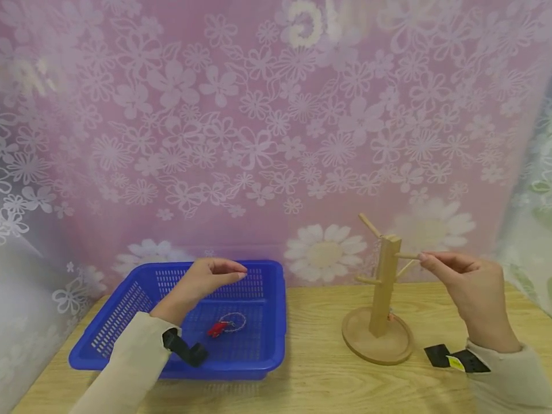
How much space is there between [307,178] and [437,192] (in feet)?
0.854

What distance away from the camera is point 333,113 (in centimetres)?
46.4

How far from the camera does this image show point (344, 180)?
53.1 cm

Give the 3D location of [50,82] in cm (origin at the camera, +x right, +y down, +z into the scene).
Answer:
(-35.6, -21.8, 41.7)

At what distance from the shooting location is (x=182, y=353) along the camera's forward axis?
350mm

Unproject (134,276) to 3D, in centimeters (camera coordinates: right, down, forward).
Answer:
(-31.6, 17.3, 60.0)

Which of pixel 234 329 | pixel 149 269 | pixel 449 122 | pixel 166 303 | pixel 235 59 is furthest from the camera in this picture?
pixel 149 269

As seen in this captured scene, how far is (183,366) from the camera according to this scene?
0.415m

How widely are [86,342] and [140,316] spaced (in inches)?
7.53

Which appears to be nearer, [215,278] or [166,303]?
[166,303]

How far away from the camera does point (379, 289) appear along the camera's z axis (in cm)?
48.2

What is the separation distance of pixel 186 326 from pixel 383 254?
43.3cm

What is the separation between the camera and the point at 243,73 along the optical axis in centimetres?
42.1

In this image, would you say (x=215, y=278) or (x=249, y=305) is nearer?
(x=215, y=278)

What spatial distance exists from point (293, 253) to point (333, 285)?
0.157m

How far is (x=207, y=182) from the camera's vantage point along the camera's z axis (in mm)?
523

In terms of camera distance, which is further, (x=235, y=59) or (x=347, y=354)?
(x=347, y=354)

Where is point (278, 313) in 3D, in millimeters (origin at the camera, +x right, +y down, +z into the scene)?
(4, 209, 489)

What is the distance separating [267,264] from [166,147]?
32.0cm

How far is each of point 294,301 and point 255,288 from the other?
0.101m

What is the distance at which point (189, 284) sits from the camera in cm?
39.0

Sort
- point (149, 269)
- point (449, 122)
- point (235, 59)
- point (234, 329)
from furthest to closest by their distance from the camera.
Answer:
point (149, 269)
point (234, 329)
point (449, 122)
point (235, 59)

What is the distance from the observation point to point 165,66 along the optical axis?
1.317 ft
